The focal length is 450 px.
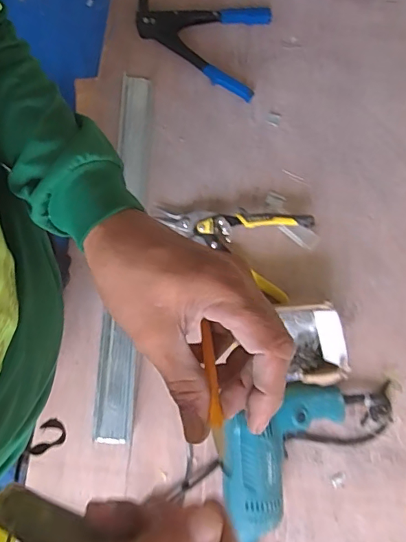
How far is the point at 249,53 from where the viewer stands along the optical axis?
29.45 inches

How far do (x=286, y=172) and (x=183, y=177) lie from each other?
171 millimetres

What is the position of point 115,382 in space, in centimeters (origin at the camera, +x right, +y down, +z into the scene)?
(-12.4, 14.7, 63.8)

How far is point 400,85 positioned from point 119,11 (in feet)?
1.666

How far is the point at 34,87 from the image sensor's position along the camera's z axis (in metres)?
0.329

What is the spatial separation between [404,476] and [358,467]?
63mm

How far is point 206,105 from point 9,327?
1.772 feet

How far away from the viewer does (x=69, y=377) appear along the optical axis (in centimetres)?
64.7

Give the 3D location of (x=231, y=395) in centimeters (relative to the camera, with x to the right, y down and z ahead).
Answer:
(1.5, 6.9, 27.9)

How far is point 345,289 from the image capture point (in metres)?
0.727

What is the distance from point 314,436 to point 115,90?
23.82 inches

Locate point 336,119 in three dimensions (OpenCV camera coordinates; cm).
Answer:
(22.6, -26.4, 75.6)

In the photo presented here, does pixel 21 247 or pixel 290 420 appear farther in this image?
pixel 290 420

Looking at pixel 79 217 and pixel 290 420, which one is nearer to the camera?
pixel 79 217

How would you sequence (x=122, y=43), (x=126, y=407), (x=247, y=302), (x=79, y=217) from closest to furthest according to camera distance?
1. (x=247, y=302)
2. (x=79, y=217)
3. (x=126, y=407)
4. (x=122, y=43)

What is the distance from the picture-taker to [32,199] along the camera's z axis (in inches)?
11.65

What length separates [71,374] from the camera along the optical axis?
64.8 centimetres

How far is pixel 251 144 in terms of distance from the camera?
73.5 cm

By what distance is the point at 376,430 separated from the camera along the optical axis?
70.4 cm

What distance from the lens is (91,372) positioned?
65.4 cm

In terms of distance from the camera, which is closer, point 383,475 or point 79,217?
point 79,217

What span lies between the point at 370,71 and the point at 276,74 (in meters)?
0.165

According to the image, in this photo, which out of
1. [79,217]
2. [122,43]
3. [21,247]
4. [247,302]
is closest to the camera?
[247,302]
